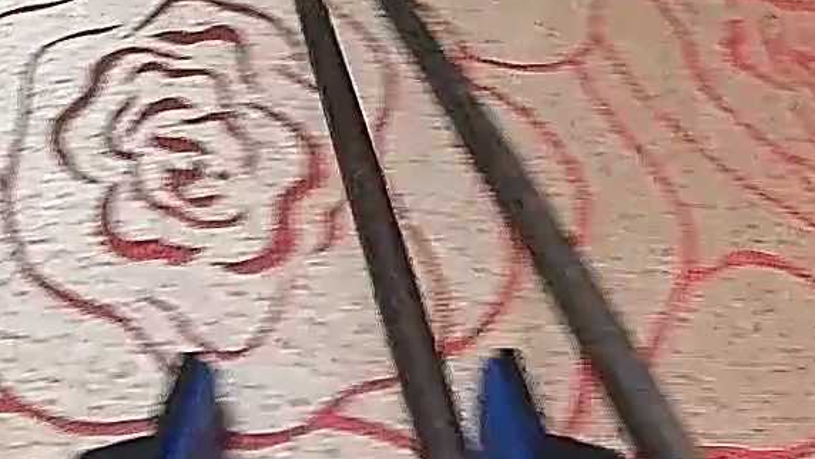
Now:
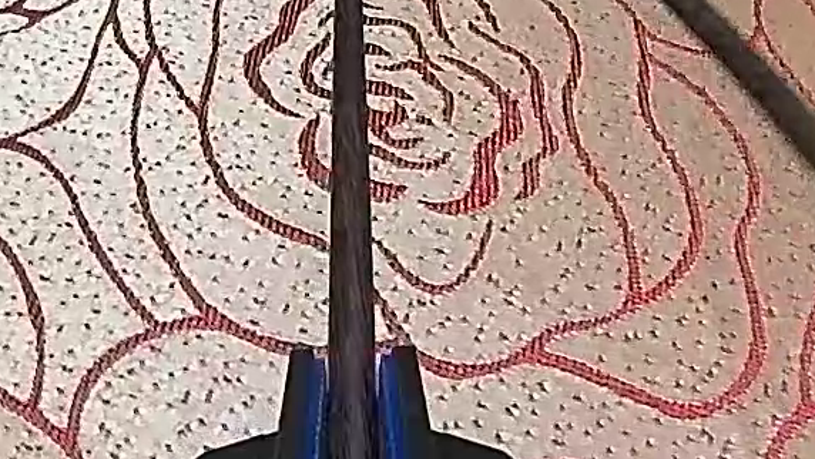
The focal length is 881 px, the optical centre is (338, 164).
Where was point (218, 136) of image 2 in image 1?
[22, 209]
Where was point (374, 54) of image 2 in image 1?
[176, 109]
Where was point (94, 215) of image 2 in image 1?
out of view
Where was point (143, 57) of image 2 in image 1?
out of view
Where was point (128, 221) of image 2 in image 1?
out of view
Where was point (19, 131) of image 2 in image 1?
out of view
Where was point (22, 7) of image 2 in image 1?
out of view
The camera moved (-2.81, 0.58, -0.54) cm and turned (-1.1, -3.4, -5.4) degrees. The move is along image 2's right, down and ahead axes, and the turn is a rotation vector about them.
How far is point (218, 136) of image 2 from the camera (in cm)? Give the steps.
Match in image 1: (22, 209)
Lens distortion: too large to triangulate
Depth: about 16.9 cm
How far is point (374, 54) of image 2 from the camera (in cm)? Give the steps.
Match in image 1: (176, 109)
Lens distortion: small
With the camera's turn undone = (176, 109) rotated by (1.1, 3.4, 5.4) degrees = (236, 80)
Shift in x = 236 - 374 = -138 px
Pixels from centre = 236 - 338 = -102 px
Depth = (focal length * move right - pixels from centre * move ahead) / shift = (881 * (-2.81) - (-102) * (-0.54)) / (-138) = (-2475.61 - 55.08) / (-138) = -2530.69 / (-138) = 18.3 cm
